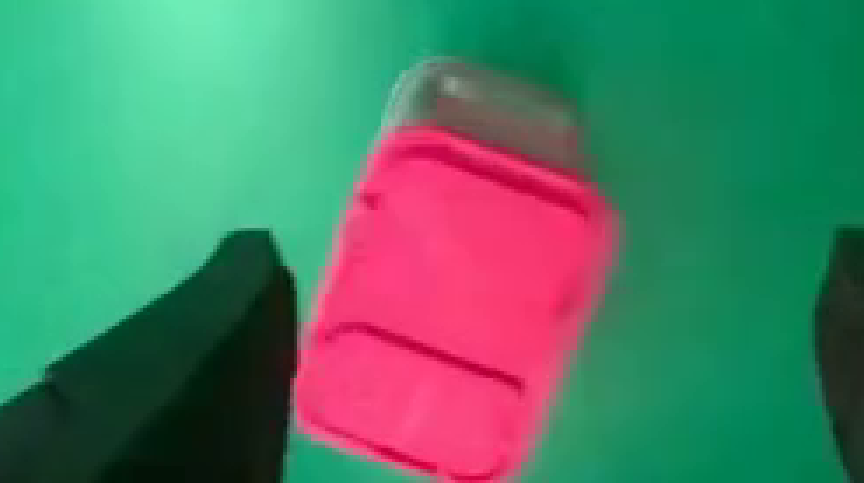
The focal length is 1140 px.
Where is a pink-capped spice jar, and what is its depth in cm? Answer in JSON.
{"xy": [473, 257], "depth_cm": 20.4}
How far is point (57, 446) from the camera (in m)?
0.07
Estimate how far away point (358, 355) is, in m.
0.21
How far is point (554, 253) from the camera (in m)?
0.20
